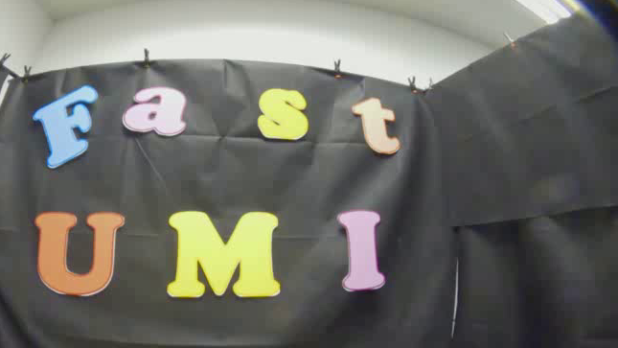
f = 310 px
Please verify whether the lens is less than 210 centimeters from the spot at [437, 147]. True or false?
true
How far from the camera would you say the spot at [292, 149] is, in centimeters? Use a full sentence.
Seen from the camera, the spot at [292, 149] lies at a depth of 113.5 centimeters.
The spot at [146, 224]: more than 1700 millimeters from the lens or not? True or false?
false
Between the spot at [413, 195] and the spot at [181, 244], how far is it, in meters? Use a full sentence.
The direct distance between the spot at [181, 244] and the spot at [413, 195] works out to 0.890 meters.
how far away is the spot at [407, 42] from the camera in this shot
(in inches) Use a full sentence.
The spot at [407, 42] lies at roughly 67.9 inches from the camera.
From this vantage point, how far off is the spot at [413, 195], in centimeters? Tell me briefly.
The spot at [413, 195] sits 121.5 centimeters from the camera.
